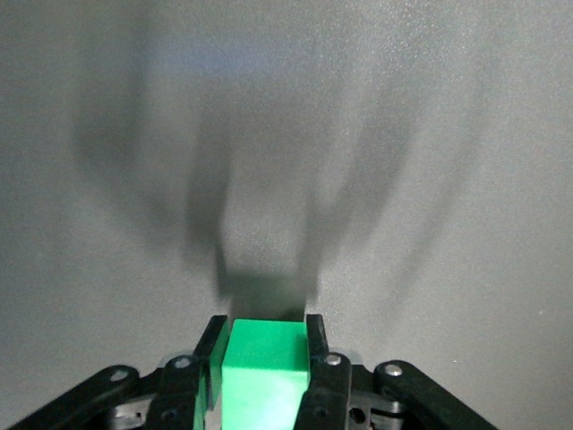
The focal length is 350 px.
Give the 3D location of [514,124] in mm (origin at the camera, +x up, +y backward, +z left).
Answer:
(40, -145, -95)

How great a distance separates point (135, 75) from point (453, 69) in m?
0.127

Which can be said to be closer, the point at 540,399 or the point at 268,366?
the point at 268,366

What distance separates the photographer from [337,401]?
90 mm

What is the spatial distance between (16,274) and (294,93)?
0.158 meters

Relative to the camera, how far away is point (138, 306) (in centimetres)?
17.4

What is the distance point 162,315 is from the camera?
0.176 metres

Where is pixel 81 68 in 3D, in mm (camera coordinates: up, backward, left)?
(59, -136, 82)

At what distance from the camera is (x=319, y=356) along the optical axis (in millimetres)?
120

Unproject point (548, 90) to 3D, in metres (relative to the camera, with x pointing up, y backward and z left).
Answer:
(0.052, -0.140, -0.106)

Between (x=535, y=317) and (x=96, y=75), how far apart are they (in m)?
0.236

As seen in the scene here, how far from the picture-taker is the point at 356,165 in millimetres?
150

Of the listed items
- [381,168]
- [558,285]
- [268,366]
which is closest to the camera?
[268,366]

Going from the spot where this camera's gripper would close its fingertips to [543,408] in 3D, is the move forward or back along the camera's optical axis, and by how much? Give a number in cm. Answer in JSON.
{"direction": "forward", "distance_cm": 3.7}

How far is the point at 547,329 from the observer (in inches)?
7.14

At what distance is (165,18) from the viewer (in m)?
0.130

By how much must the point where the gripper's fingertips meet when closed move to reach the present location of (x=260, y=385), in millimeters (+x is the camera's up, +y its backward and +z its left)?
(1, 37, 0)

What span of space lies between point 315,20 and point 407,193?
0.265ft

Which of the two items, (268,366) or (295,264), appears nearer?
(268,366)

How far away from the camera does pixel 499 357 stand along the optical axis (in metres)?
0.188

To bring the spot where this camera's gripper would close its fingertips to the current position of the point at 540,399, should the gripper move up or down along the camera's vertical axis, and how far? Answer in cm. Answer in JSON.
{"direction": "down", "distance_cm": 4.1}

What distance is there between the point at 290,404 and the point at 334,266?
6.4 cm

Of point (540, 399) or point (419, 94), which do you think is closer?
point (419, 94)

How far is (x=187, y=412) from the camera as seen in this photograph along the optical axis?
0.283ft

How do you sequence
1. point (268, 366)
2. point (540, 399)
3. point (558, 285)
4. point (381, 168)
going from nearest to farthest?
point (268, 366), point (381, 168), point (558, 285), point (540, 399)

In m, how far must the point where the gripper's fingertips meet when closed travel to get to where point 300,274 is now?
0.039

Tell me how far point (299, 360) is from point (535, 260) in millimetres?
126
